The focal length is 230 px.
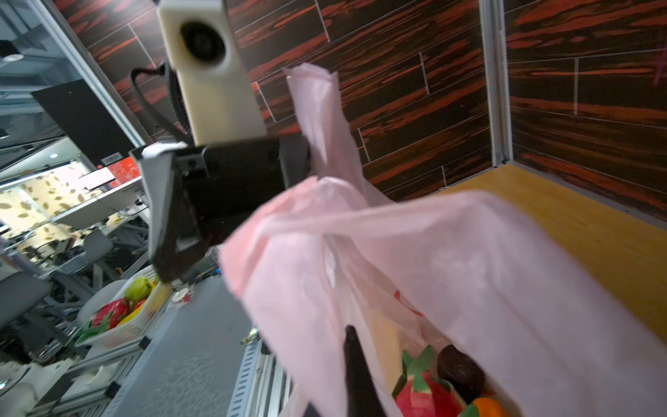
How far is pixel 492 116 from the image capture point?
28.83 inches

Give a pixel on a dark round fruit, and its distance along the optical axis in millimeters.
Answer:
[460, 372], 312 millimeters

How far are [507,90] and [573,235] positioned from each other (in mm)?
432

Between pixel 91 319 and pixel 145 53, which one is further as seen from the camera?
pixel 91 319

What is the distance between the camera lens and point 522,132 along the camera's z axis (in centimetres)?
68.5

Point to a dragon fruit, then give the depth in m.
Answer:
[422,393], 0.272 m

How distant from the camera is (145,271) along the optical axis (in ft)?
3.55

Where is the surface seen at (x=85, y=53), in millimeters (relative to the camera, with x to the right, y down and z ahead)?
(-649, -360, 593)

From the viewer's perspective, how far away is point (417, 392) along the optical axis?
0.901 feet

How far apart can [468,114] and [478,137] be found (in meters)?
0.09

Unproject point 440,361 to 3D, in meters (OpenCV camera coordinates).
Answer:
(0.143, 0.210, 0.336)

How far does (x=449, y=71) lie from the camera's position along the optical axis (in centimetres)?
68.2

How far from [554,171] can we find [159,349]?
119.0 centimetres

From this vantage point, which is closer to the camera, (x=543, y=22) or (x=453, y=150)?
(x=543, y=22)

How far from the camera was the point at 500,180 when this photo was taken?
677 millimetres

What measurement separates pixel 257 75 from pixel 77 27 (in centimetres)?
43.8

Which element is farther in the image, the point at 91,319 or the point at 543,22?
the point at 91,319

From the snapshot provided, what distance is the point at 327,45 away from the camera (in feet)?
2.08

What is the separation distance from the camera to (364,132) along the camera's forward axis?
73.8cm
